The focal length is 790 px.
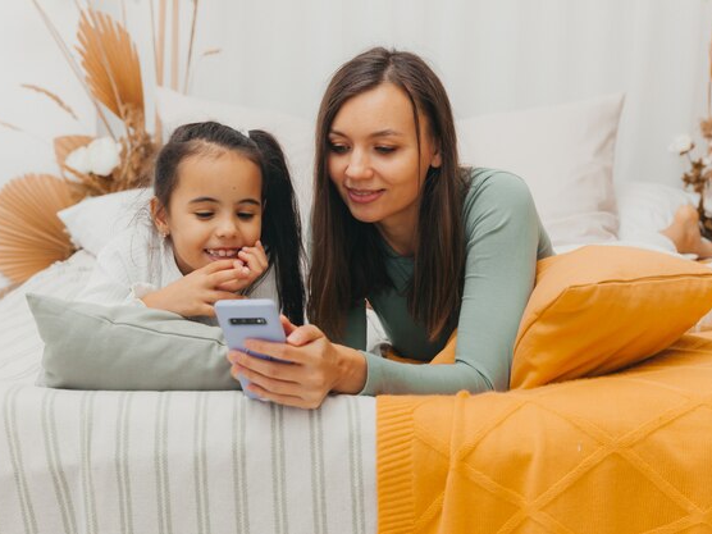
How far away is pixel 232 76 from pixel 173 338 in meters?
1.86

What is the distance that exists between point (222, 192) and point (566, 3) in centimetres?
181

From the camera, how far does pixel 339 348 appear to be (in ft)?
3.37

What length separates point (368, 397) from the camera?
1017 mm

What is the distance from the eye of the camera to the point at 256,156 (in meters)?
1.40

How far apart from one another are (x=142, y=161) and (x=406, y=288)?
4.25 ft

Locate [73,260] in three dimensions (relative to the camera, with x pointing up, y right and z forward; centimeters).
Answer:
(2, -82, 228)

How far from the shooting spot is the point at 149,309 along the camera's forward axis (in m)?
1.10

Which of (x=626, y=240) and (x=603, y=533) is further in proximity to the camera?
(x=626, y=240)

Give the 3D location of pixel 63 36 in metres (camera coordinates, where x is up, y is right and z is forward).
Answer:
(0.76, -0.97, 2.60)

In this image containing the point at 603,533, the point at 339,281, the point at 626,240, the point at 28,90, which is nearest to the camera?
the point at 603,533

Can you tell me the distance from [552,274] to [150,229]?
73 centimetres

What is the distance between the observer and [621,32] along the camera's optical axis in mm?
2702

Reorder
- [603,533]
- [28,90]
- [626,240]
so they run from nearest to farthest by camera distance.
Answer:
[603,533] → [626,240] → [28,90]

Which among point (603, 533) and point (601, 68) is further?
point (601, 68)

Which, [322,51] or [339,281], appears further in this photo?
[322,51]

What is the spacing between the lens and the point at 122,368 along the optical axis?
3.38 feet

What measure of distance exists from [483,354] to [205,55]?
189cm

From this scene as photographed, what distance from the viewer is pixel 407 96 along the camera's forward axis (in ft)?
4.29

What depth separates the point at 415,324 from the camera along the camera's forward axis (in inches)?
56.9

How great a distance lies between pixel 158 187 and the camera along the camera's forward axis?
4.72 ft

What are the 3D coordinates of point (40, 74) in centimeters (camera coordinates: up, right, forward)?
(64, -105, 261)

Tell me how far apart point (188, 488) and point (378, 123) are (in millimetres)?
642
